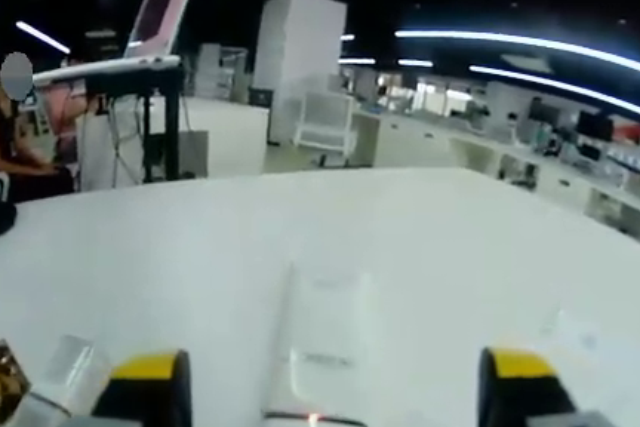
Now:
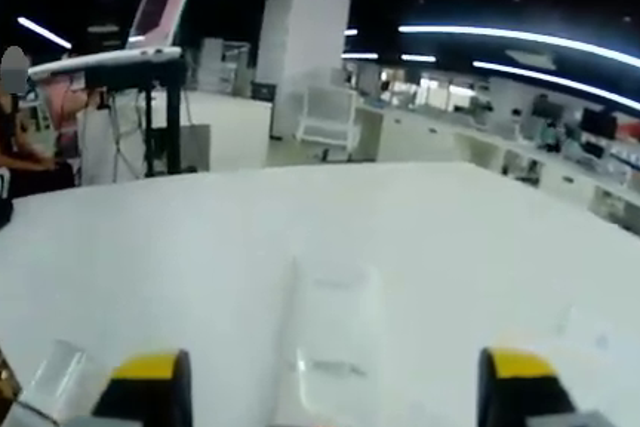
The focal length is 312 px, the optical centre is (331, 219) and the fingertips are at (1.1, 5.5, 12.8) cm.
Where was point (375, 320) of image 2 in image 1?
[366, 319]
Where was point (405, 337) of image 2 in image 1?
[395, 334]
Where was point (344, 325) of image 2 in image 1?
[338, 323]
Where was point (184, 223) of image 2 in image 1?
[183, 228]
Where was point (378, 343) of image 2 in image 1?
[368, 339]
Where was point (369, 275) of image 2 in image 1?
[361, 277]
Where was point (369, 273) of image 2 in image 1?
[361, 276]
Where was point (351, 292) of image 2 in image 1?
[346, 292]
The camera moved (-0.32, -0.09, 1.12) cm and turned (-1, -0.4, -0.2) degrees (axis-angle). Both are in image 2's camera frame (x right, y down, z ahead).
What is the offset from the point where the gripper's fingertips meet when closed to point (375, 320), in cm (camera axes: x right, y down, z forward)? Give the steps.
Same point in image 1: (366, 319)
Lens distortion: small
Without the rotation = (366, 319) rotated by (1, 0.4, 0.2) degrees = (368, 313)
Disparity in x = 368 - 375 = -7 px, too small to triangulate
Depth ≈ 16.5 cm
Right of the camera ≈ 2.4 cm
Down from the camera ≈ 5.7 cm
From the fingertips = (right, down, depth) - fingertips = (2.4, 5.7, 16.5) - (1.1, 5.5, 12.8) = (1.3, 0.2, 3.7) cm
If I closed now, would that point be between the fingertips? no
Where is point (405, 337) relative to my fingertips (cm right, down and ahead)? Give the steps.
Same point in image 1: (395, 334)
Lens distortion: small
Without the rotation = (395, 334) rotated by (1, 0.4, 0.2) degrees = (396, 328)
Disparity in x = 396 - 405 = -9 px, too small to triangulate
Depth ≈ 17.5 cm
Right of the camera ≈ 4.5 cm
Down from the camera ≈ 7.1 cm
From the fingertips = (right, down, depth) - fingertips = (4.5, 7.1, 17.5) - (1.1, 5.5, 12.8) = (3.4, 1.6, 4.7) cm
If I closed now, would that point be between the fingertips? no
